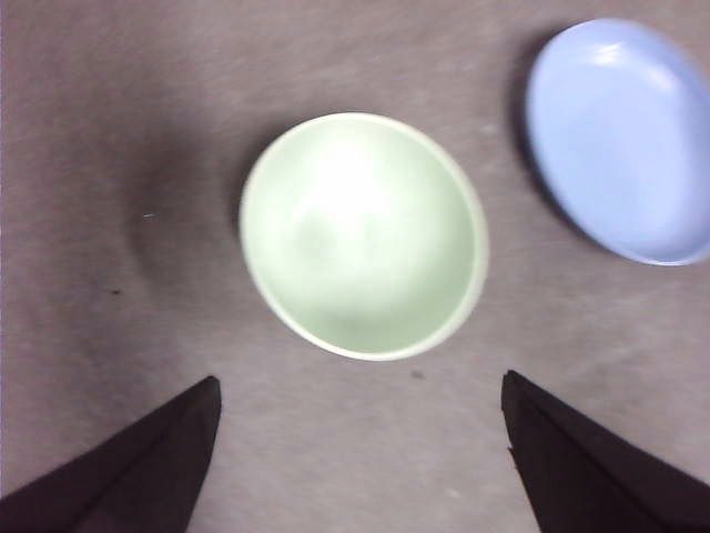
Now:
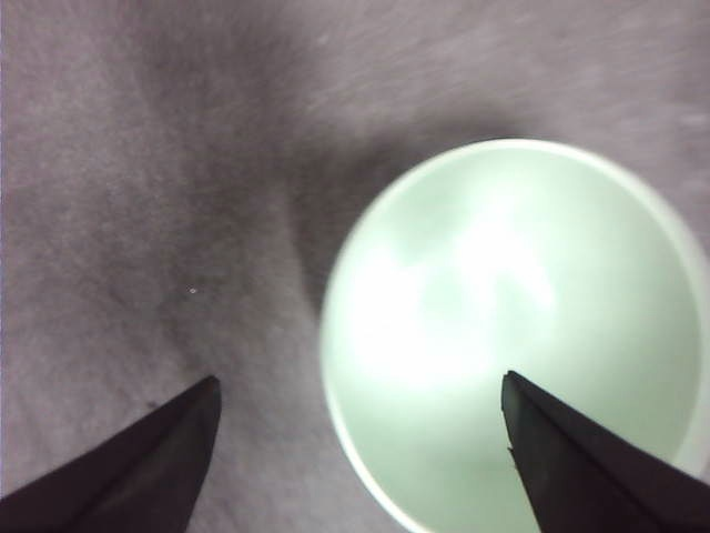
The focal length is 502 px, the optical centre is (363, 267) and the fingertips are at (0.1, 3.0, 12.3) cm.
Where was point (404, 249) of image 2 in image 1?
[291, 188]
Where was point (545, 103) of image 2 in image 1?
[391, 112]
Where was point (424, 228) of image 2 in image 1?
[303, 175]
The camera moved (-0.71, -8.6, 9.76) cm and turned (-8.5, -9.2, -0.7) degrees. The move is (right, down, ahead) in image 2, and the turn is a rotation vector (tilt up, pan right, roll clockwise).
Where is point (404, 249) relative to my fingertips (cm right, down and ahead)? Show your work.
Same point in image 1: (291, 188)
Lens distortion: small
Corrected for the turn = (291, 188) rotated by (8.5, 9.2, 0.7) degrees = (373, 110)
Parallax in y = 110 - 249 = -139 px
Pixels from centre = 110 - 267 = -157 px
Depth = (focal length * move down - pixels from centre * move ahead) / parallax = (502 * (-8.6) - (-157) * 9.76) / (-139) = (-4317.2 - (-1532.32)) / (-139) = -2784.88 / (-139) = 20.0 cm
Right of the camera = (x - centre x) * depth / focal length = (404 - 363) * 20.0 / 502 = 1.6 cm
Down from the camera = (y - centre y) * depth / focal length = (249 - 267) * 20.0 / 502 = -0.7 cm
From the fingertips = (right, down, depth) - fingertips = (1.6, -0.7, 20.0) - (0.1, 3.0, 12.3) = (1.5, -3.7, 7.7) cm
If I closed now, would that point be between the fingertips? no
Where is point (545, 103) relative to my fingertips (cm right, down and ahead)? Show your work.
Same point in image 1: (391, 112)
Lens distortion: small
Corrected for the turn = (391, 112) rotated by (8.5, 9.2, 0.7) degrees = (480, 22)
Parallax in y = 22 - 103 = -81 px
Pixels from centre = 22 - 267 = -245 px
Depth = (focal length * move down - pixels from centre * move ahead) / parallax = (502 * (-8.6) - (-245) * 9.76) / (-81) = (-4317.2 - (-2391.2)) / (-81) = -1926 / (-81) = 23.8 cm
Right of the camera = (x - centre x) * depth / focal length = (545 - 363) * 23.8 / 502 = 8.6 cm
Down from the camera = (y - centre y) * depth / focal length = (103 - 267) * 23.8 / 502 = -7.8 cm
From the fingertips = (right, down, depth) - fingertips = (8.6, -7.8, 23.8) - (0.1, 3.0, 12.3) = (8.5, -10.8, 11.5) cm
If I closed now, would that point be between the fingertips? no
